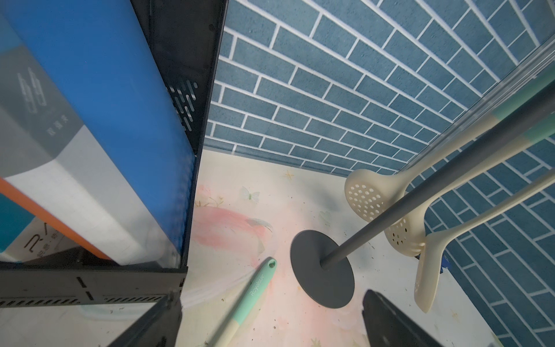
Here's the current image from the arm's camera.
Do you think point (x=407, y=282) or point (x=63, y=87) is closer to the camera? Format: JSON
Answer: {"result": "point (x=63, y=87)"}
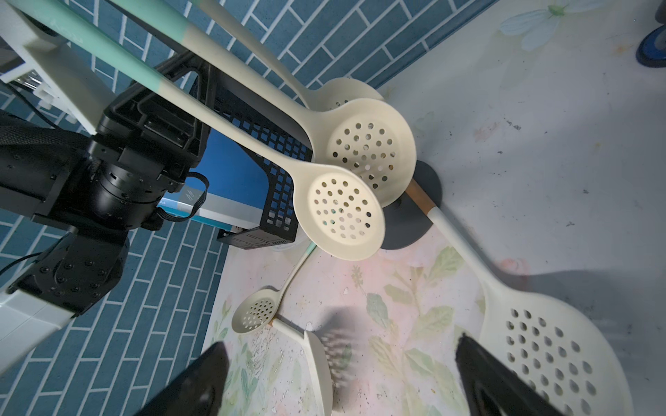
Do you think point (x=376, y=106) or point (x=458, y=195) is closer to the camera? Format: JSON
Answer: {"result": "point (x=376, y=106)"}
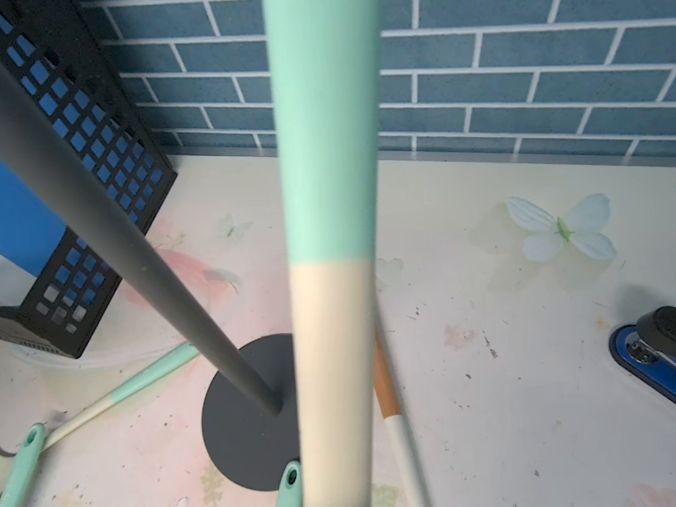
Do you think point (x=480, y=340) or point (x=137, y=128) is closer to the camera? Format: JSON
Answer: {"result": "point (x=480, y=340)"}
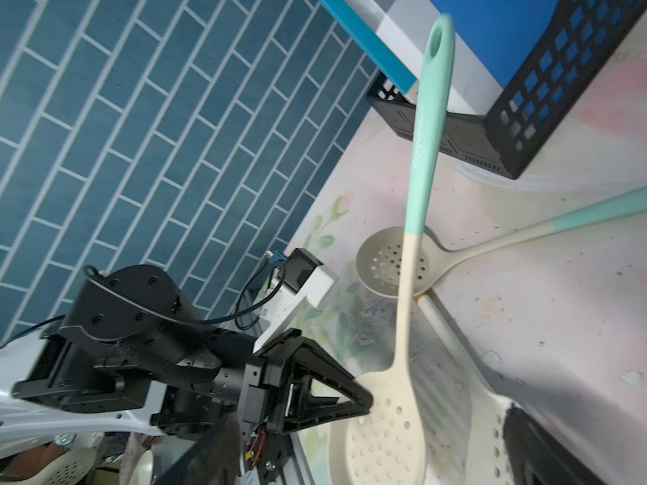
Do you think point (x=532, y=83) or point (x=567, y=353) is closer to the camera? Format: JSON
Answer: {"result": "point (x=567, y=353)"}
